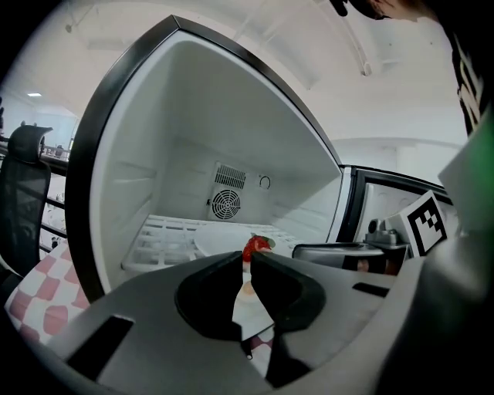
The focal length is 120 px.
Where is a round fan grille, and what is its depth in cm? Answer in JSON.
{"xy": [225, 204], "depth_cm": 29.5}
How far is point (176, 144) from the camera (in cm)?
21.5
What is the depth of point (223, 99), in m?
0.107
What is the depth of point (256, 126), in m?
0.153
